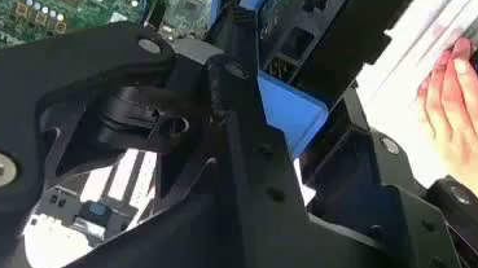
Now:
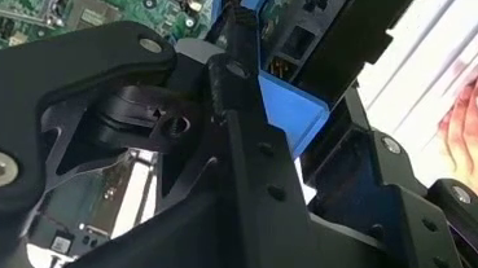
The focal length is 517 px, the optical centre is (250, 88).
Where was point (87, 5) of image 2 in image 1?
out of view
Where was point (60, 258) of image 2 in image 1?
hidden
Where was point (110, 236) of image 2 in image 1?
[80, 196]
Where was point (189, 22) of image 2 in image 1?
out of view
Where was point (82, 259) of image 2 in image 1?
on the gripper
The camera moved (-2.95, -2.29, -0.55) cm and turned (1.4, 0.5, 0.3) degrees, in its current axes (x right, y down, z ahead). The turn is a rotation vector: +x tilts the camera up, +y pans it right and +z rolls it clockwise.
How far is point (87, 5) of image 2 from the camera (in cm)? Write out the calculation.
In image 1: out of view, so can't triangulate
Depth ≈ 45.0 cm
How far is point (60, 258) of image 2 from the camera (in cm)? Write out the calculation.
In image 1: hidden, so can't triangulate
Depth ≈ 39.1 cm
